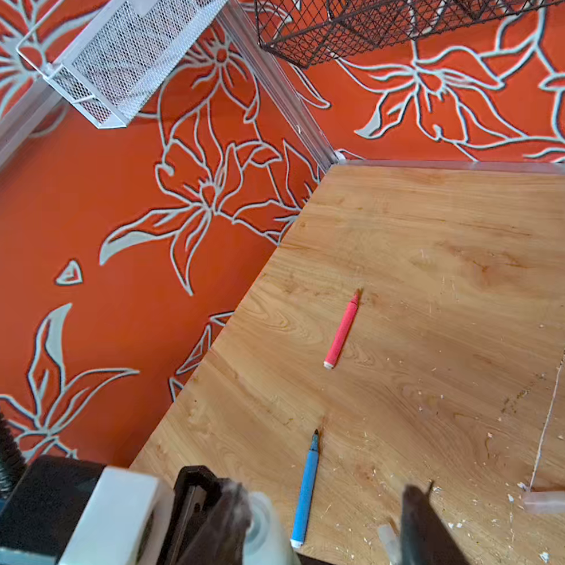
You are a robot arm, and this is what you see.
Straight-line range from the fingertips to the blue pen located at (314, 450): 0.42 m.
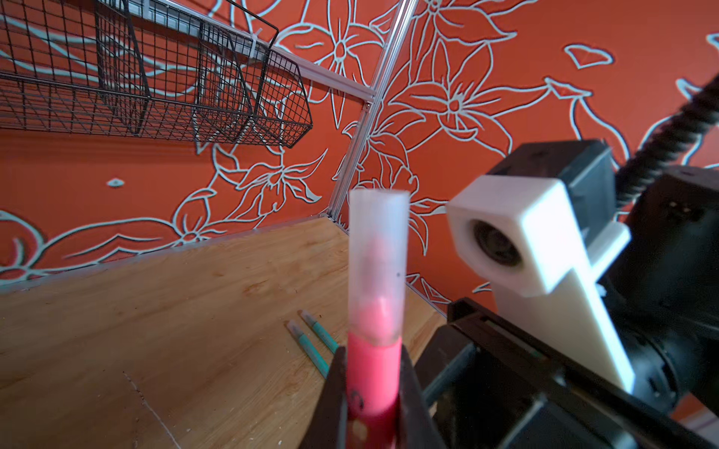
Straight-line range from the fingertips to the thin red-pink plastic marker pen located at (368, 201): 0.07 m.
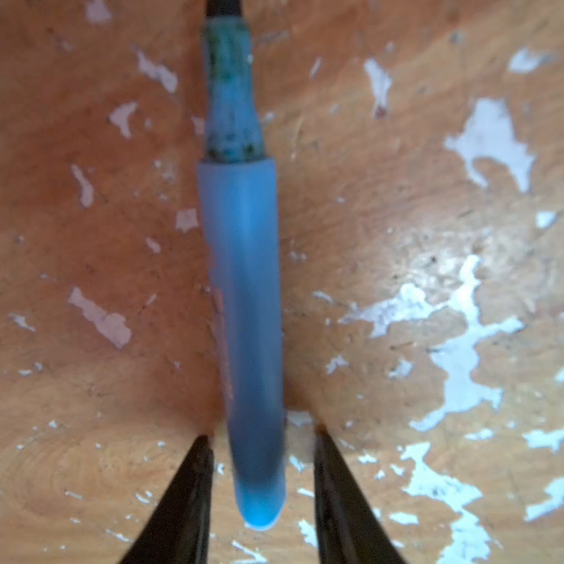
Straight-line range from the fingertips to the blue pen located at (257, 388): 0.03 m.
